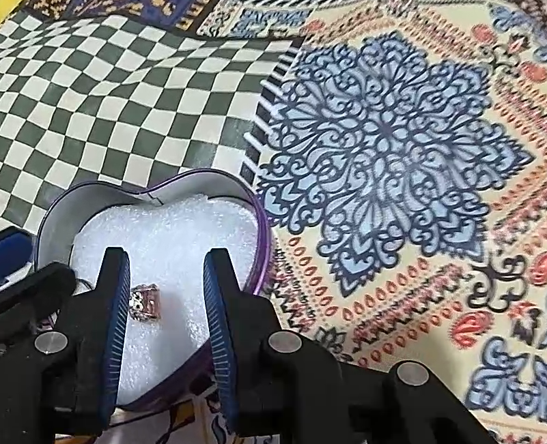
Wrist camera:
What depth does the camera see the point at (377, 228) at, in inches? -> 7.2 inches.
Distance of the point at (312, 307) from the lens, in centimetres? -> 17.6 centimetres.
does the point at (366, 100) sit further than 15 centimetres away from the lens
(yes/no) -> Yes.
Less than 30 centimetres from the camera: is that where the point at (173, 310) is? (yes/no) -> Yes.
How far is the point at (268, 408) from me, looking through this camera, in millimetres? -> 74 millimetres.
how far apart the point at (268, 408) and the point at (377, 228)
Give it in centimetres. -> 12.1 centimetres.
